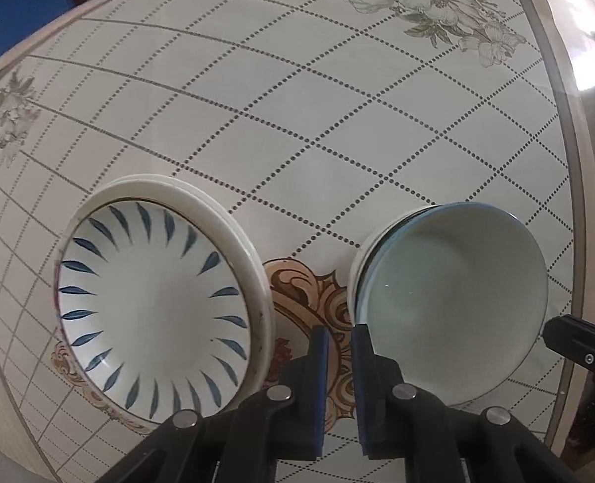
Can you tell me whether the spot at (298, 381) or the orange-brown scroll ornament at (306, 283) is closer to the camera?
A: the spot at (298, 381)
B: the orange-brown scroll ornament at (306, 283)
A

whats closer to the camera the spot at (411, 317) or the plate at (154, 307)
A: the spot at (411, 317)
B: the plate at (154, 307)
A

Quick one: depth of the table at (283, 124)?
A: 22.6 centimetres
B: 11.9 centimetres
A

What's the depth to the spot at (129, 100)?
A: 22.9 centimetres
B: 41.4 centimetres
A

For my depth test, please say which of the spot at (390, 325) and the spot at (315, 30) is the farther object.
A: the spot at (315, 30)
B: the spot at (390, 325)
A

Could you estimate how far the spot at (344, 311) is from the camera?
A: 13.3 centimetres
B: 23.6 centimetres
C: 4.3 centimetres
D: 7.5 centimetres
B

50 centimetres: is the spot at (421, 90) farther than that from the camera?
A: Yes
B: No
B

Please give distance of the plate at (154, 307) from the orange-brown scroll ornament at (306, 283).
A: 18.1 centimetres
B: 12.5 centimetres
B

